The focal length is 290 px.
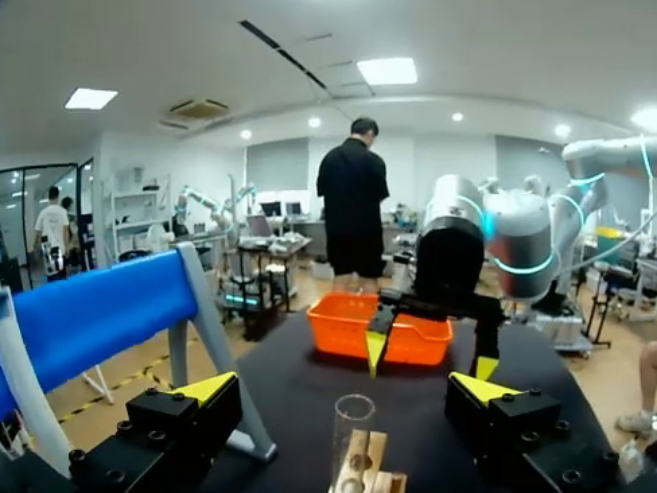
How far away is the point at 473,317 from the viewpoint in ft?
0.85

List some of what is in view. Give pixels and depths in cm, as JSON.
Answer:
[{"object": "tube", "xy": [350, 454], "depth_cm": 12.3}]

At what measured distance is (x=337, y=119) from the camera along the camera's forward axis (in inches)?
173.69

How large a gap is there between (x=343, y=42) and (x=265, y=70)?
97.7 centimetres

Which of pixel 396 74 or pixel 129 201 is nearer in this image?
pixel 396 74

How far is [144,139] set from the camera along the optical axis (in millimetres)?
3869

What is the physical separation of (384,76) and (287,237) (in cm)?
215.6

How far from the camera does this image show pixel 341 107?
12.519 feet

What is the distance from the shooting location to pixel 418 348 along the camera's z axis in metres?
0.50

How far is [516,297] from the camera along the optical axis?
0.39 metres

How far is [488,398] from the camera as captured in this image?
0.230 ft

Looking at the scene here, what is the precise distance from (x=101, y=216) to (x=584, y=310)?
6.78 meters

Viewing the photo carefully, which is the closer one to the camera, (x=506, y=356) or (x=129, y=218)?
(x=506, y=356)

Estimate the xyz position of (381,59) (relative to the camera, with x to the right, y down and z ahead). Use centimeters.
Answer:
(51.2, -192.8, 244.5)

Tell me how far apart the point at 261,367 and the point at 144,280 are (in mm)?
363

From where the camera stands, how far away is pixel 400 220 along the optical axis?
406.1 centimetres

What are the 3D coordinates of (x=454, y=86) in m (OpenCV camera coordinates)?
(1.534, -2.049, 2.943)

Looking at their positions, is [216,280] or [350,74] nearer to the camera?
[350,74]
